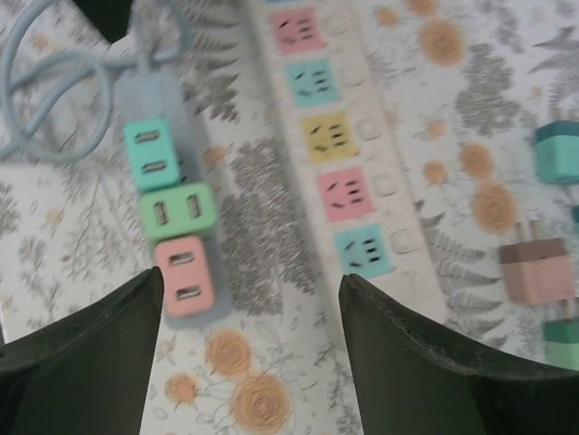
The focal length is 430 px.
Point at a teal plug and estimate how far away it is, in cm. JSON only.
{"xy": [568, 145], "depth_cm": 33.0}
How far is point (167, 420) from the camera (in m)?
0.281
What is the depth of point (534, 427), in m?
0.050
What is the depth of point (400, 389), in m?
0.087
